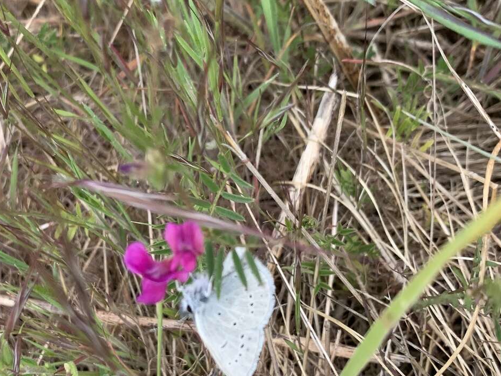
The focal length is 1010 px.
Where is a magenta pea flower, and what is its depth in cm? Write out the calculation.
Location: (169, 267)
Edge pixels: (137, 298), (200, 229)
Size in pixels = sqrt((200 - 137)**2 + (298 - 229)**2) = 93 px
True size ~ 1.3 cm
Depth = focal length * true size / size in pixels = 1010 * 1.3 / 93 = 14.1 cm
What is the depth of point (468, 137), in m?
0.190
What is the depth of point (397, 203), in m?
0.185
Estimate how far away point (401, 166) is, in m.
0.189
